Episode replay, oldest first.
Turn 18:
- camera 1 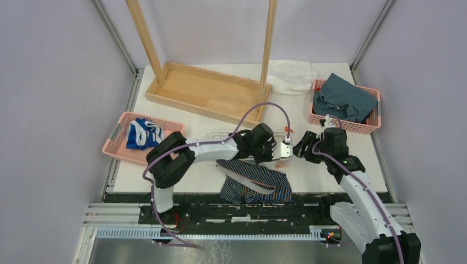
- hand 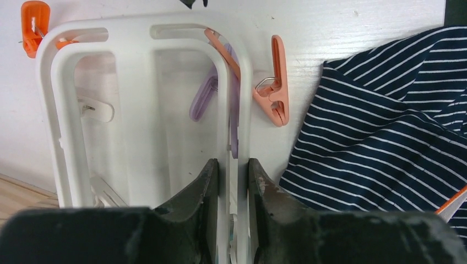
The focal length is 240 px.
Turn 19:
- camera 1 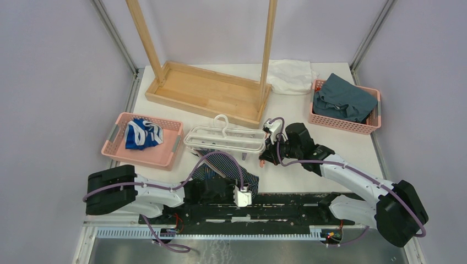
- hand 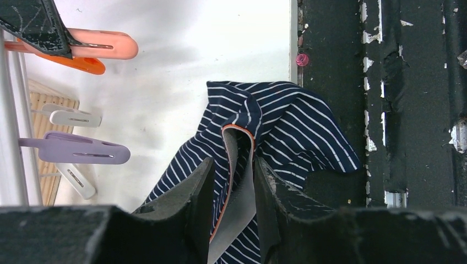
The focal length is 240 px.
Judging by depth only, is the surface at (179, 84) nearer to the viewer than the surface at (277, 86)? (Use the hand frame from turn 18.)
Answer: No
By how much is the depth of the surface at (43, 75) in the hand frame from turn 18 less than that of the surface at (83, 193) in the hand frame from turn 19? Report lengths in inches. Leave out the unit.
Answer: 5.3
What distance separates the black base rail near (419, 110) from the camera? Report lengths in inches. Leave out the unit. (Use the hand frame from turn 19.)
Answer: 5.1
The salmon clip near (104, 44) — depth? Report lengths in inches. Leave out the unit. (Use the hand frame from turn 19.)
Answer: 5.7
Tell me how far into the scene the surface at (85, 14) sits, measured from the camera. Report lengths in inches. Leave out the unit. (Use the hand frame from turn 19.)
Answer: 12.9
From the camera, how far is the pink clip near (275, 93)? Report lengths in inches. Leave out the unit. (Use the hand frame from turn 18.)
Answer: 5.9
